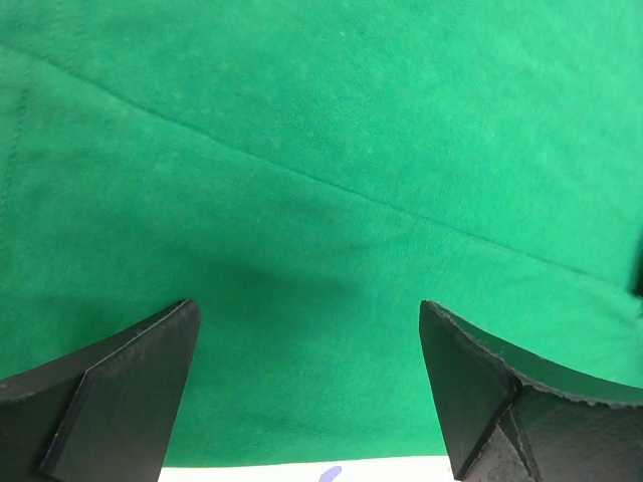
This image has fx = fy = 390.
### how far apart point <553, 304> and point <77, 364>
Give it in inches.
9.8 in.

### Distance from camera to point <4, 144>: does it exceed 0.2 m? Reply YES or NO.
NO.

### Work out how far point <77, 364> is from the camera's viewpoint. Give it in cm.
8.6 cm.

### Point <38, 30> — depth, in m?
0.111 m.

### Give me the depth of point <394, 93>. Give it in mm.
165 mm.

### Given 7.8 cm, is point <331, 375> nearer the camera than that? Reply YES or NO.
NO.

